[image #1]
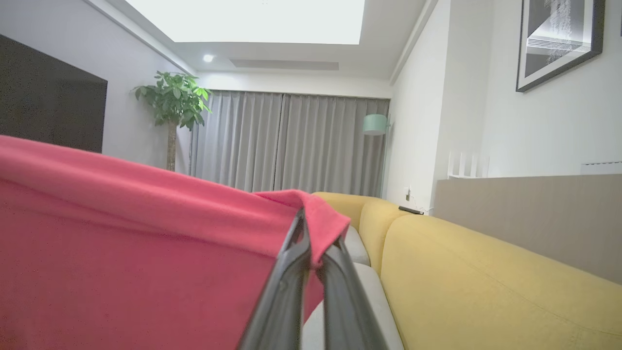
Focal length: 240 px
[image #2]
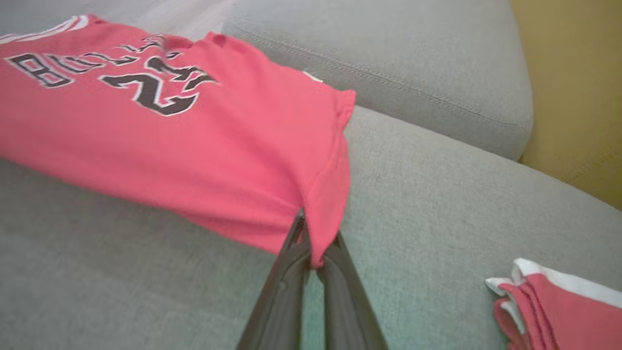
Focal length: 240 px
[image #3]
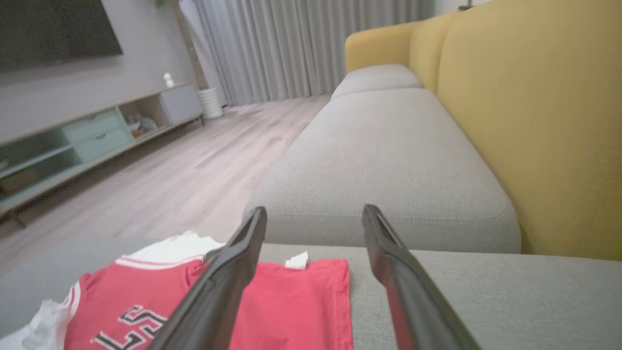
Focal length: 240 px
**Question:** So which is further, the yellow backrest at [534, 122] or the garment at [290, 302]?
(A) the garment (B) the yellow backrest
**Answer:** B

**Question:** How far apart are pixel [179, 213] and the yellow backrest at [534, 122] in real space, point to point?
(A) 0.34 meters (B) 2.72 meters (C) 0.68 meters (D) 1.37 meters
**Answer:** D

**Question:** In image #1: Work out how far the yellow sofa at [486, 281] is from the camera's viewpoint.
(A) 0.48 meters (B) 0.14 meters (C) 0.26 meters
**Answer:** A

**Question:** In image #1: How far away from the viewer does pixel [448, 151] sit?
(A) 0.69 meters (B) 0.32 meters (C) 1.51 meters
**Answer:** C

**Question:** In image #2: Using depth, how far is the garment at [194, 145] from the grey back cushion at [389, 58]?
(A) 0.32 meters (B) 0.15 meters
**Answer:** A

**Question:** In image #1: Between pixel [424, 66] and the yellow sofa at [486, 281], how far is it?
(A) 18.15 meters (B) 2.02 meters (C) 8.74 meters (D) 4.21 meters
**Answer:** B

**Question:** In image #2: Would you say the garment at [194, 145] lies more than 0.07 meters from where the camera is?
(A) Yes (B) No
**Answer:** A

